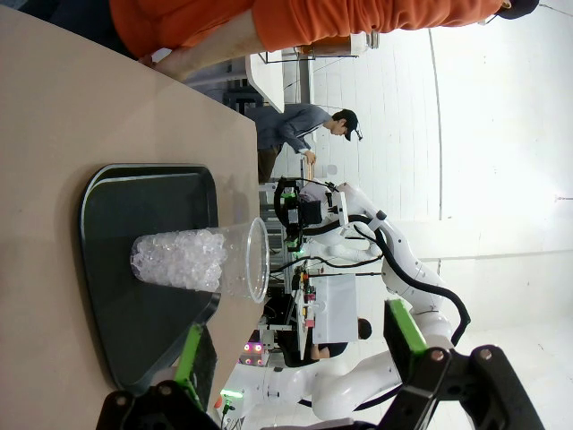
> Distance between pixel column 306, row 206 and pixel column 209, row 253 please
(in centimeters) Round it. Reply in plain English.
The Euclidean distance from pixel column 306, row 206 to pixel column 209, row 253 measures 44 cm.
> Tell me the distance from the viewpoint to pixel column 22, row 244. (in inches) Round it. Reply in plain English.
Pixel column 22, row 244 sits 8 in from the camera.
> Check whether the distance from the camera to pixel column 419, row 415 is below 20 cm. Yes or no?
yes
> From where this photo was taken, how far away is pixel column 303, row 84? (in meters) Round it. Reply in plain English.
From the viewpoint of this photo, pixel column 303, row 84 is 3.81 m away.
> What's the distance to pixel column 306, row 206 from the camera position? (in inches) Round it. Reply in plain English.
The range from the camera to pixel column 306, row 206 is 29 in.
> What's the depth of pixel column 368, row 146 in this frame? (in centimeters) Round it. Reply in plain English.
The range from the camera to pixel column 368, row 146 is 410 cm.
